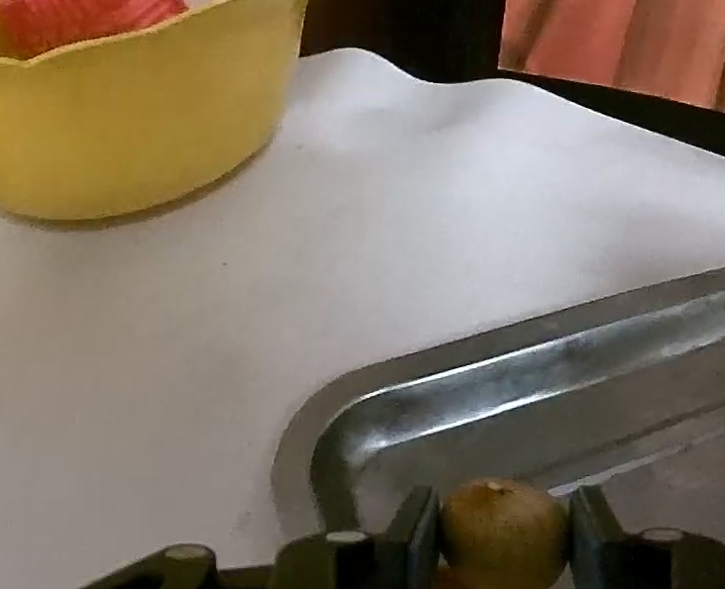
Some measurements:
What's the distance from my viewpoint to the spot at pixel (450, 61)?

Estimated at 25.0 in.

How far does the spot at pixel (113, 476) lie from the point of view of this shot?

Somewhere near 8.2 in.

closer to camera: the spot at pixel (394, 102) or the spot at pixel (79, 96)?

That would be the spot at pixel (79, 96).

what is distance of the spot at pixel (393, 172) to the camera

Close to 13.0 in.

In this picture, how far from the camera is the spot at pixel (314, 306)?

About 10.3 in.

